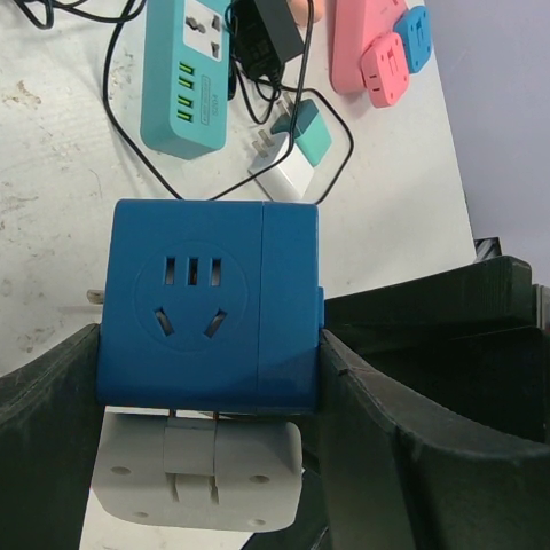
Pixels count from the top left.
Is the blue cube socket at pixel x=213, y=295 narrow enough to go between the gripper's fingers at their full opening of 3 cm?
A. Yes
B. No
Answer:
B.
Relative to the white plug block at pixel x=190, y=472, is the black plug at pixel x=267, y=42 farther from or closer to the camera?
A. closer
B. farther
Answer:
B.
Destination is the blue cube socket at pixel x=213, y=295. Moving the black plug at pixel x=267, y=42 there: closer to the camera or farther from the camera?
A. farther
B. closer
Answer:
B.
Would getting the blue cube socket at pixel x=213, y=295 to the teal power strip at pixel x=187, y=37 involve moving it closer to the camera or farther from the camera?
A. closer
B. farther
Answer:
B.
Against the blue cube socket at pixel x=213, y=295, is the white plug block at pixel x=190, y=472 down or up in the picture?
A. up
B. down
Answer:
B.
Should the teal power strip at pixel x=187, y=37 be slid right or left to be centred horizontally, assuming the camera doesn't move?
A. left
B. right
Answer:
B.
